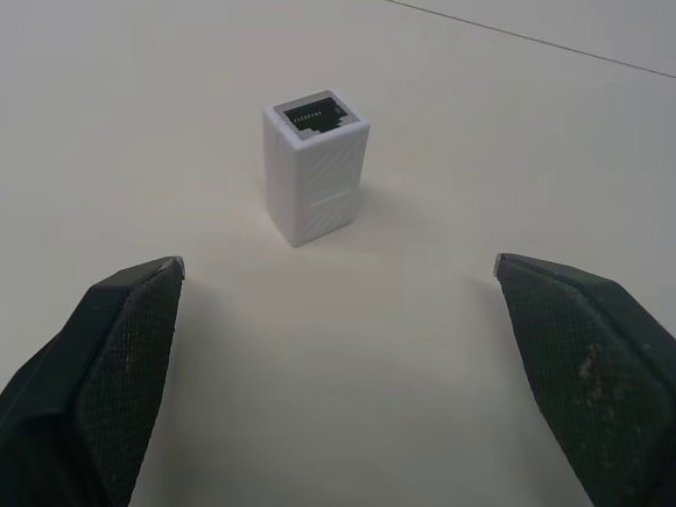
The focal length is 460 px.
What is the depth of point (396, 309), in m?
0.11
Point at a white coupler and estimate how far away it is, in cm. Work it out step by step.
Location: (316, 164)
Opposite edges: (265, 171), (361, 165)
Span in pixels = √((361 - 265)² + (171 - 165)²) = 96 px
Real span ≈ 2.3 cm
Distance from the camera = focal length · real span / span in pixels = 460 · 2.3 / 96 = 11.0 cm
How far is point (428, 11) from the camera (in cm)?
20.2
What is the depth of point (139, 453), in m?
0.07
